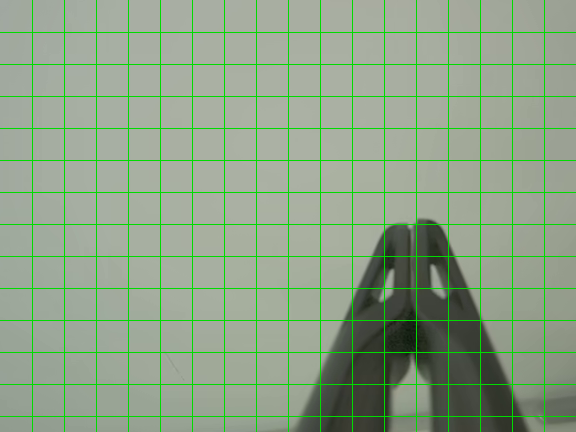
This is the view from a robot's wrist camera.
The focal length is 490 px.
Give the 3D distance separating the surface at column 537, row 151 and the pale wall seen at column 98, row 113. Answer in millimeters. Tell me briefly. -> Roughly 484mm in a straight line.
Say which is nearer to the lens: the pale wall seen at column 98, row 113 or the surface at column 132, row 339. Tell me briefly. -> That would be the pale wall seen at column 98, row 113.
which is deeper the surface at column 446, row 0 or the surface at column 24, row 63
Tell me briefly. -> It would be the surface at column 24, row 63.
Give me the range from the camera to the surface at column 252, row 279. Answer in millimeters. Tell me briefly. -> The depth is 685mm.
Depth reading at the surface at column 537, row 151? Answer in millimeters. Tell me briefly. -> 541mm from the camera.
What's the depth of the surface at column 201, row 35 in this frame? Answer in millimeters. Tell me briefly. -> I'd say 503mm.
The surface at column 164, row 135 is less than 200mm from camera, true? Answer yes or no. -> no
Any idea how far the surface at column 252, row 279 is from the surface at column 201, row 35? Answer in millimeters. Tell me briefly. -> They're about 318mm apart.
